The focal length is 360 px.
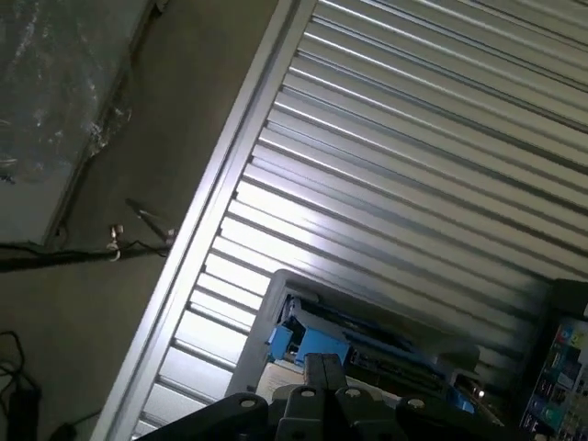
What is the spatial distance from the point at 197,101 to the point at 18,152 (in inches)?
21.19

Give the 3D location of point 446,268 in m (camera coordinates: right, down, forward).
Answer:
(0.150, 0.043, 0.355)

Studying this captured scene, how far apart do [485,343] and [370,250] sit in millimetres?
145

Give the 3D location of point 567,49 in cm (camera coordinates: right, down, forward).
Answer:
(27.9, -17.9, 36.4)

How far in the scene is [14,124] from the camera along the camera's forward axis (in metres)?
0.981

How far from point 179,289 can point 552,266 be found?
370 mm

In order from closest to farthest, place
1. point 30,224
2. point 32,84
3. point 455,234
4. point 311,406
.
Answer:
point 311,406
point 455,234
point 32,84
point 30,224

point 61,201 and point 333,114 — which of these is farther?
point 61,201

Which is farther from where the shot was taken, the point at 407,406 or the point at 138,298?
the point at 138,298

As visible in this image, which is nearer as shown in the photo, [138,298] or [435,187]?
[435,187]

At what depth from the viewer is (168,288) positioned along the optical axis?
359 mm

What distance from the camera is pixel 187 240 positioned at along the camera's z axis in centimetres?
36.1

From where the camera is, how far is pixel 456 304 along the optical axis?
353mm

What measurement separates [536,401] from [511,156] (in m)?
0.230

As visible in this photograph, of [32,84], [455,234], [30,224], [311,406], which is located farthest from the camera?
[30,224]

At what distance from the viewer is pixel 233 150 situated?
36.9 cm

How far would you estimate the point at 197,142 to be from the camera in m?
1.191

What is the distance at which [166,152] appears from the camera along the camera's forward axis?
1.193m

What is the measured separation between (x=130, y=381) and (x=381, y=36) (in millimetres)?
431

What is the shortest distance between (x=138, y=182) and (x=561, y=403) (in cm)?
119.2

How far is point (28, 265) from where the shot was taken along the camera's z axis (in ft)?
1.160

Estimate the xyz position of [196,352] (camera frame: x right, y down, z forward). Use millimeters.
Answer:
(-96, 126, 355)

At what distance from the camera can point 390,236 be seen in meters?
0.357
